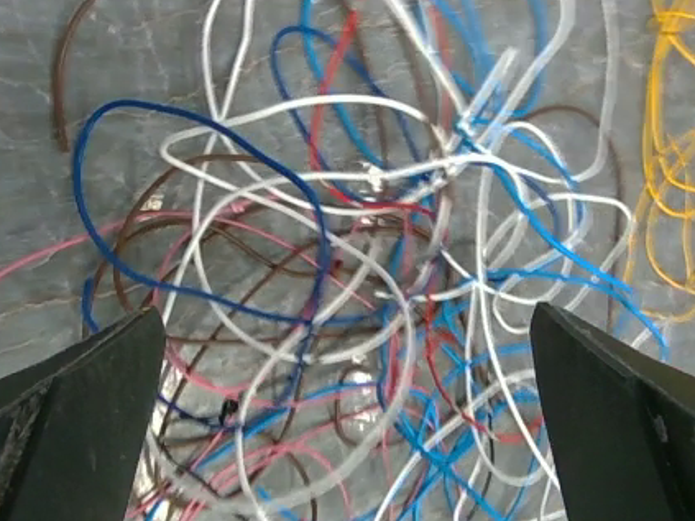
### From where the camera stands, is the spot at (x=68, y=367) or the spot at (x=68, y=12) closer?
The spot at (x=68, y=367).

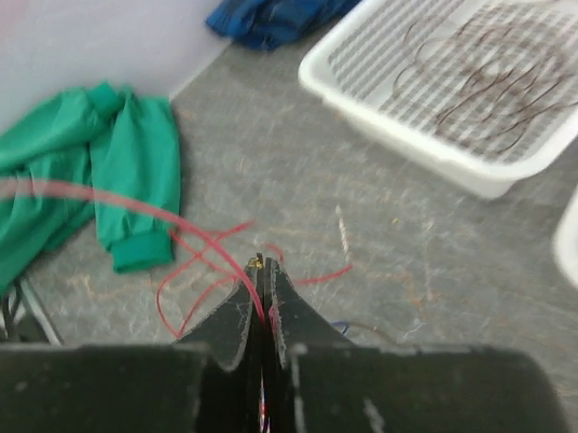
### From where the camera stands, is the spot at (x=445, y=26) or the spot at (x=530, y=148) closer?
The spot at (x=530, y=148).

